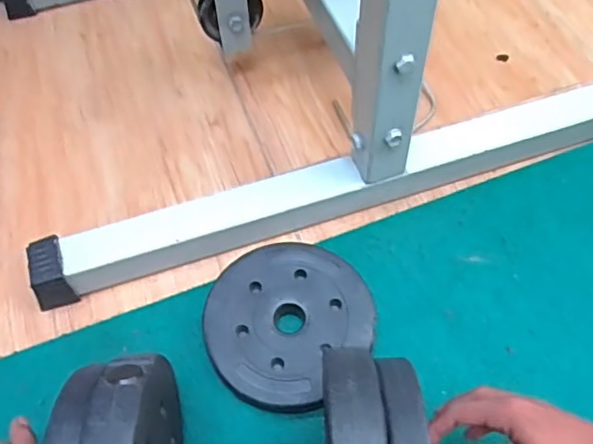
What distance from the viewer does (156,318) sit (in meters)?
0.630

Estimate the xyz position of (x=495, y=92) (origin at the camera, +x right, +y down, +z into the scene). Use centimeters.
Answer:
(27.7, -18.0, 81.3)

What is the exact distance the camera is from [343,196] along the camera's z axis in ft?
2.194

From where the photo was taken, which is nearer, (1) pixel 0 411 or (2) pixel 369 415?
(2) pixel 369 415

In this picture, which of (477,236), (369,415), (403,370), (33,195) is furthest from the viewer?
(33,195)

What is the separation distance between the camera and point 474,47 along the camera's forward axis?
0.866 meters

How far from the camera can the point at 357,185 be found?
26.29 inches

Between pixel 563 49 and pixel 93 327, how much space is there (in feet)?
2.450

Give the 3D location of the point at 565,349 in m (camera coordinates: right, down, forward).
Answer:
(0.277, 0.131, 0.602)

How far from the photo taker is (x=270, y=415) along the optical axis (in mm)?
569

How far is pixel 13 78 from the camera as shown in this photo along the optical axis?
87.1 cm

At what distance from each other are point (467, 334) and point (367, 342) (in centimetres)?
11.0

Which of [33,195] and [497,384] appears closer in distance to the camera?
[497,384]

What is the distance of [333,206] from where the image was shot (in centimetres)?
67.7

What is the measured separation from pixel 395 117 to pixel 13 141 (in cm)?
52.4

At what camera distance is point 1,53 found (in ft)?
2.965

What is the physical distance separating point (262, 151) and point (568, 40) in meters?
0.490

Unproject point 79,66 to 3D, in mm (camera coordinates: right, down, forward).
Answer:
(-325, -232, 878)

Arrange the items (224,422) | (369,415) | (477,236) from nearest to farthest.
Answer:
1. (369,415)
2. (224,422)
3. (477,236)

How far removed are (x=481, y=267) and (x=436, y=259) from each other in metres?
0.049

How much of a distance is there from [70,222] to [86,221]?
1.9 cm

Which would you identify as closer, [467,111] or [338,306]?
[338,306]

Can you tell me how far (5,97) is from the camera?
0.849 m
